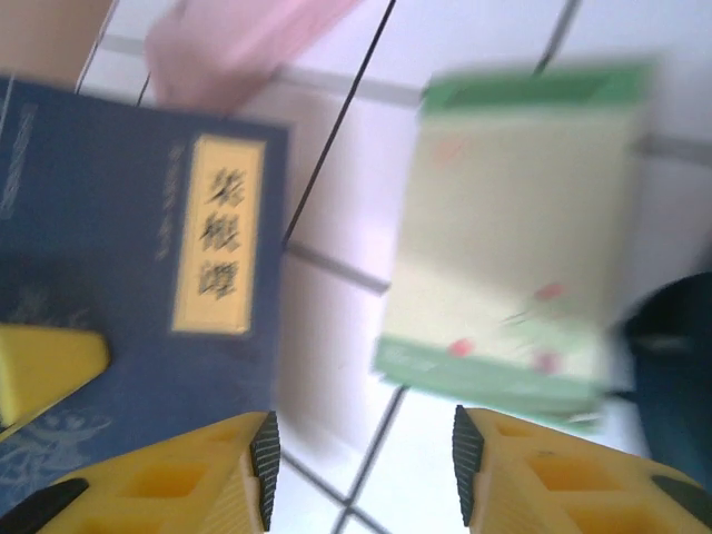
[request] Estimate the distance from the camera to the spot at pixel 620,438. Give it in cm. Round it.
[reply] 16 centimetres
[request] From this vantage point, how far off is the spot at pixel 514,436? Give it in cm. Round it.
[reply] 8 centimetres
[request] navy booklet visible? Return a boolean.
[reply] true
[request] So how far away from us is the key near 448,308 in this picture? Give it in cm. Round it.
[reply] not in the image
